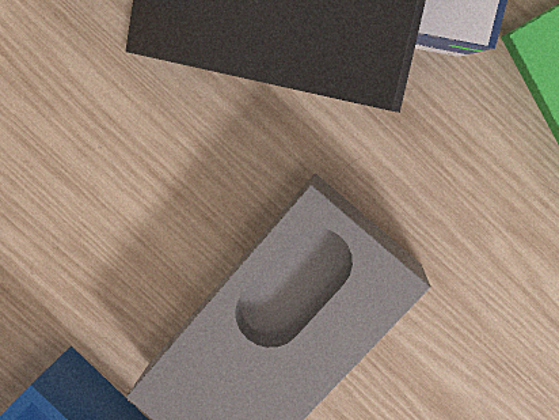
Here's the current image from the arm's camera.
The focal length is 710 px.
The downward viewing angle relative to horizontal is 79°.
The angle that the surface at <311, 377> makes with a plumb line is 90°.
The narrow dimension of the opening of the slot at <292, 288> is 4.0 cm.
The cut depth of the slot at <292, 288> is 1.9 cm.
